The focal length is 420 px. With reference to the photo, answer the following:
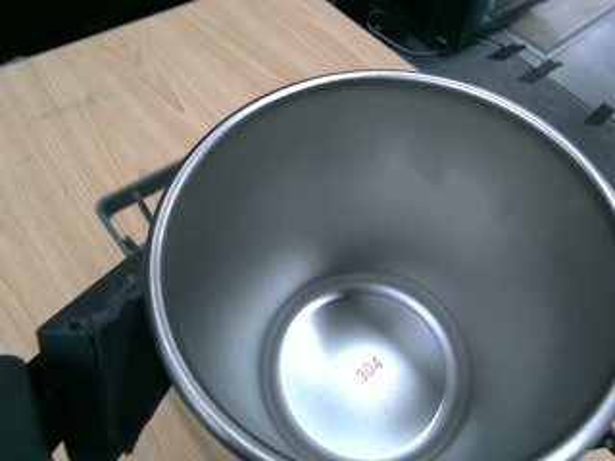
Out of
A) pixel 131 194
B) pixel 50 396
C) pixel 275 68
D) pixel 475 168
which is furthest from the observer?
pixel 275 68

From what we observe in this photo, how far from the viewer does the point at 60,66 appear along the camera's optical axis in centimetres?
35.8

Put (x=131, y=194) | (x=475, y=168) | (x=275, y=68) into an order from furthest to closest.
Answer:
(x=275, y=68) → (x=131, y=194) → (x=475, y=168)

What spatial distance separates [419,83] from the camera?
90 mm

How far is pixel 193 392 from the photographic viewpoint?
0.207 feet

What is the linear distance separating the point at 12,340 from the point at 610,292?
0.278 metres

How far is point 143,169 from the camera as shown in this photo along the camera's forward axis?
0.304 metres

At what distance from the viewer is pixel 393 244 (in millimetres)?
111

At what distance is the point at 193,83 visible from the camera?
0.352m

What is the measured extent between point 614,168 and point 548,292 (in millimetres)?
1361

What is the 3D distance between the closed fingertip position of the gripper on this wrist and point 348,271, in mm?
10

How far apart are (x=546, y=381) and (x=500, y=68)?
1534mm

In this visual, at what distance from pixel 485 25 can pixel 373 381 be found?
63.21 inches

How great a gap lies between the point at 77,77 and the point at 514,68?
141.2 centimetres

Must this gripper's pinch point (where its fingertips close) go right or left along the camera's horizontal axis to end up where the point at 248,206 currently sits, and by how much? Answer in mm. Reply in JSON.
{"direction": "left", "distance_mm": 32}

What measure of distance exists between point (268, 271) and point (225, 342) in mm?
20

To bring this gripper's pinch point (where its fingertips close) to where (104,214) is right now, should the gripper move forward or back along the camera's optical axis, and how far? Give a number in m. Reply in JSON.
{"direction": "forward", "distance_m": 0.052}

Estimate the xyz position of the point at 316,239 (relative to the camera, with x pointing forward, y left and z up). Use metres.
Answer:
(0.109, -0.002, -0.002)

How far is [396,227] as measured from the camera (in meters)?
0.108

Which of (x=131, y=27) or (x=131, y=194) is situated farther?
(x=131, y=27)

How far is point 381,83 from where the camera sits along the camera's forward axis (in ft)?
0.297

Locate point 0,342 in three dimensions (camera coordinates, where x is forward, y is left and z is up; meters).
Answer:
(0.241, 0.166, -0.061)

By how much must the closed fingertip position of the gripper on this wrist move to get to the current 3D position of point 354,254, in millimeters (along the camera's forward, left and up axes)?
(4, 6, 2)

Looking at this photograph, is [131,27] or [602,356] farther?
[131,27]

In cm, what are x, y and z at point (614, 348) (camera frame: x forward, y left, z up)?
(6.6, -5.2, -2.0)

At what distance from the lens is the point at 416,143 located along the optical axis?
95 mm

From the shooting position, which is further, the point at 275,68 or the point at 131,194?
the point at 275,68
